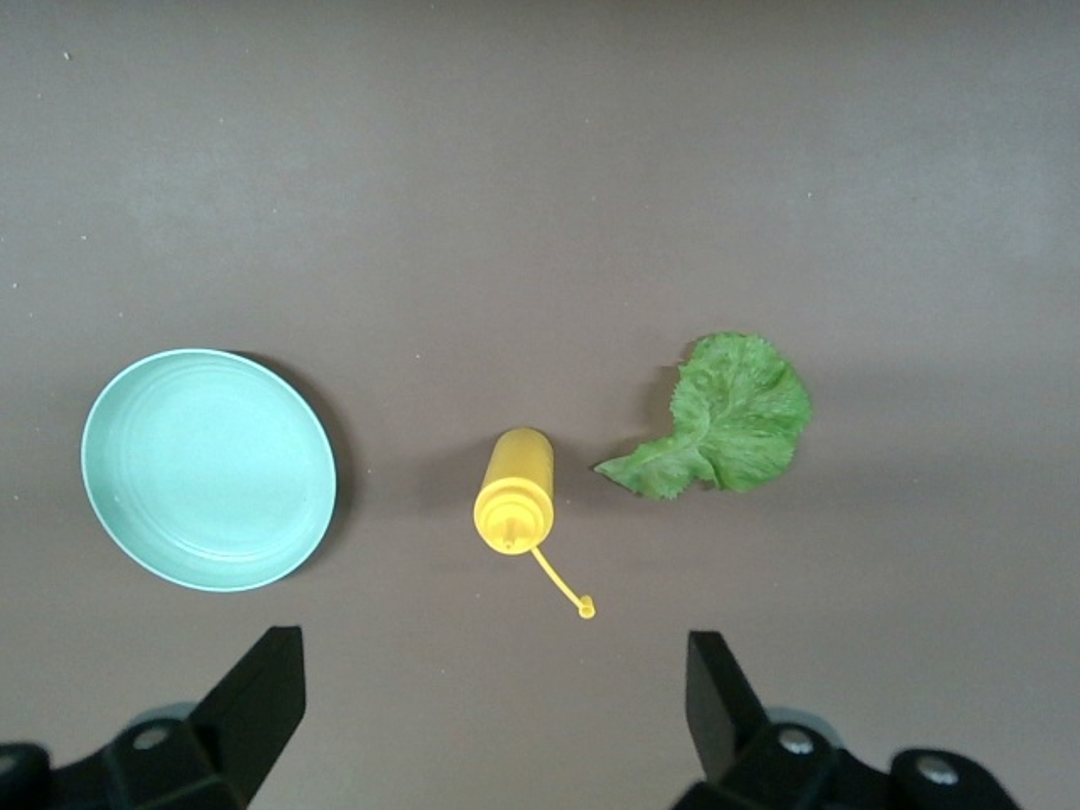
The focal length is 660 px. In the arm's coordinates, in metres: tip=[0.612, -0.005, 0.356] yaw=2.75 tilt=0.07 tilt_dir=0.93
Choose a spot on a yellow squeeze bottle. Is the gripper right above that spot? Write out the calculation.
Yellow squeeze bottle: pixel (515, 510)
Where the gripper would land: (533, 399)
Offset right in the picture: about -0.008 m
Offset up in the picture: about -0.038 m
Picture right, in the arm's axes = (cos(yaw), sin(yaw)) = (cos(2.75), sin(2.75)) = (-0.924, 0.382)
Picture up, in the arm's axes = (-sin(yaw), cos(yaw)) = (-0.382, -0.924)
Move = offset right * picture right + offset up * picture up = -0.008 * (-0.924, 0.382) + (-0.038) * (-0.382, -0.924) = (0.022, 0.032) m
New position = tip + move = (0.612, -0.005) + (0.022, 0.032) = (0.634, 0.027) m
Distance to move = sqrt(0.022^2 + 0.032^2) = 0.039 m
Lined up (within 0.02 m)? 0.039 >= 0.02, so no
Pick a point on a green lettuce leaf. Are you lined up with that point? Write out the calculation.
Green lettuce leaf: pixel (739, 404)
Where the gripper would land: (533, 399)
Offset right in the picture: about 0.158 m
Offset up in the picture: about -0.003 m
Picture right, in the arm's axes = (cos(yaw), sin(yaw)) = (cos(2.75), sin(2.75)) = (-0.924, 0.382)
Picture up, in the arm's axes = (-sin(yaw), cos(yaw)) = (-0.382, -0.924)
Move = offset right * picture right + offset up * picture up = 0.158 * (-0.924, 0.382) + (-0.003) * (-0.382, -0.924) = (-0.145, 0.063) m
New position = tip + move = (0.612, -0.005) + (-0.145, 0.063) = (0.467, 0.058) m
Distance to move = sqrt((-0.145)^2 + 0.063^2) = 0.158 m
Lined up (within 0.02 m)? 0.158 >= 0.02, so no
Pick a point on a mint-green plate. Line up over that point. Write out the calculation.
Mint-green plate: pixel (208, 459)
Where the gripper would land: (533, 399)
Offset right in the picture: about -0.262 m
Offset up in the picture: about -0.046 m
Picture right, in the arm's axes = (cos(yaw), sin(yaw)) = (cos(2.75), sin(2.75)) = (-0.924, 0.382)
Picture up, in the arm's axes = (-sin(yaw), cos(yaw)) = (-0.382, -0.924)
Move = offset right * picture right + offset up * picture up = -0.262 * (-0.924, 0.382) + (-0.046) * (-0.382, -0.924) = (0.260, -0.058) m
New position = tip + move = (0.612, -0.005) + (0.260, -0.058) = (0.872, -0.063) m
Distance to move = sqrt(0.260^2 + (-0.058)^2) = 0.266 m
Lined up before moving (within 0.02 m)? 0.266 >= 0.02, so no
